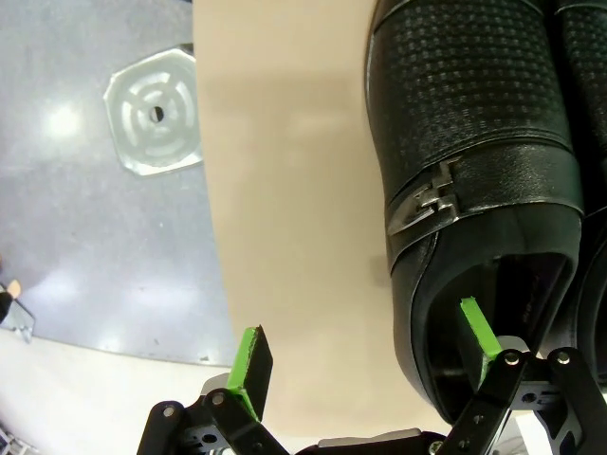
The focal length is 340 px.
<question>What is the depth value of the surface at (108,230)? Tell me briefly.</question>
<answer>Somewhere near 1261 mm.</answer>
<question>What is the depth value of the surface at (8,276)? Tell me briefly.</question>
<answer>Somewhere near 1457 mm.</answer>
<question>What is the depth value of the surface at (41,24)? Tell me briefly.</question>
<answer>Somewhere near 891 mm.</answer>
